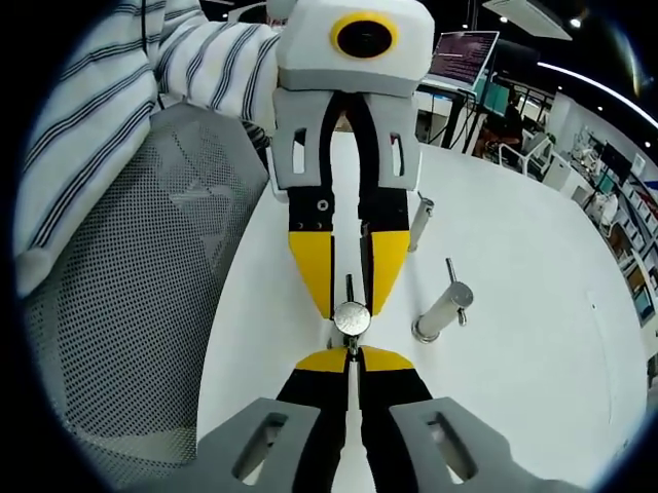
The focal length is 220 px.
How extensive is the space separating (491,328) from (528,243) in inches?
8.26

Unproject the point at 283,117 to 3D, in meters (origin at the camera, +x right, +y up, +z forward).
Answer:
(-0.030, 0.069, 0.094)

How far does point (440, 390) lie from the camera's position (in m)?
0.137

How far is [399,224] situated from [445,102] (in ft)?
6.503

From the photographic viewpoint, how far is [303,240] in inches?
4.06

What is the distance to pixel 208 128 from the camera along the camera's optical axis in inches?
8.08

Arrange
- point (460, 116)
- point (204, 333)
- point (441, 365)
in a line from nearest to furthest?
point (441, 365) < point (204, 333) < point (460, 116)

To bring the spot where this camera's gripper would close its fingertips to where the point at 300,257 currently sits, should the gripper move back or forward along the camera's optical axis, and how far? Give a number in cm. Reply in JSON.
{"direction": "back", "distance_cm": 2.1}

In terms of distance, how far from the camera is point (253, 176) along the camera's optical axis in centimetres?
28.7

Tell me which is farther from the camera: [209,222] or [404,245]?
[209,222]

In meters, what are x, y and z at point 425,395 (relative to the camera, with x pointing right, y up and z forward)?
(0.029, -0.051, 0.060)

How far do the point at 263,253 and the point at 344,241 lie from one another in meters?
0.087

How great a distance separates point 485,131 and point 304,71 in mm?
2292

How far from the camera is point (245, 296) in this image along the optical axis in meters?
0.181

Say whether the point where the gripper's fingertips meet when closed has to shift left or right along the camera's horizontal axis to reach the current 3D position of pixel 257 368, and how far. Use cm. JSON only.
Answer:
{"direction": "left", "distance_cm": 6.9}

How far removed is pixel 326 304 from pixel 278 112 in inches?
4.11

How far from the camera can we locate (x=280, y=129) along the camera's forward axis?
0.097 meters

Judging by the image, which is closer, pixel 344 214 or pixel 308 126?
pixel 308 126

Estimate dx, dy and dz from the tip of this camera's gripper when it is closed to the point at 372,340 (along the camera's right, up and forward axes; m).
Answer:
(0.020, -0.010, 0.040)

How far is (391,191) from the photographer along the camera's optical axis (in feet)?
0.350

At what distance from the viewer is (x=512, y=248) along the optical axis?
257mm

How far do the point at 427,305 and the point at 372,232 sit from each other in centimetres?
12.0

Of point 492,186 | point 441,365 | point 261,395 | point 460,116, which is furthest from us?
point 460,116

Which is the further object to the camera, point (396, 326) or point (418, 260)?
point (418, 260)

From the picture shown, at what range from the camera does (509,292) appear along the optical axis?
204 mm

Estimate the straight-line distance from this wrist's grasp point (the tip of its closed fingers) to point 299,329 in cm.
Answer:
5.7

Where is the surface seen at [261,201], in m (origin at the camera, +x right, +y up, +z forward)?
(-0.108, 0.066, 0.272)
